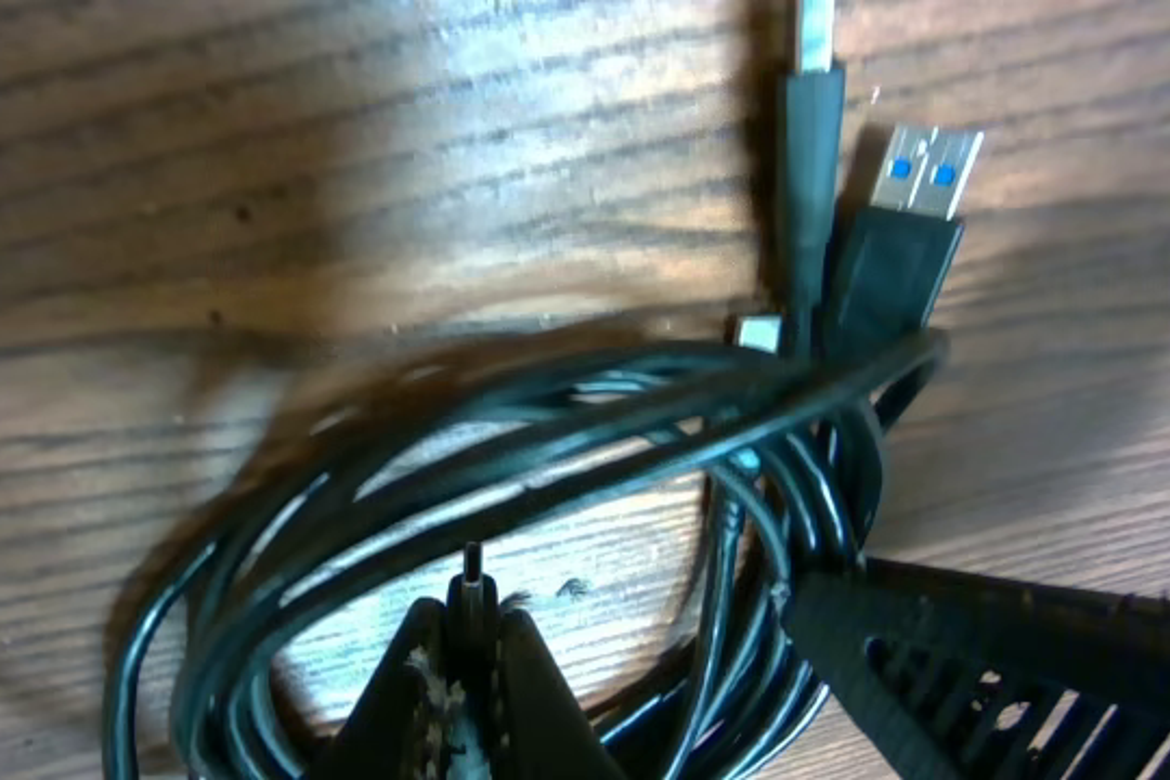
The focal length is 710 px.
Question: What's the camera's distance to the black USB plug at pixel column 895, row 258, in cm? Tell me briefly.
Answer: Close to 11.4 cm.

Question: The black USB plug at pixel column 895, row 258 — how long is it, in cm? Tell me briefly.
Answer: Best guess, 3.8 cm.

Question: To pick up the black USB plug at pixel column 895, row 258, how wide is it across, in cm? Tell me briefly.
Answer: Maybe 1.6 cm.

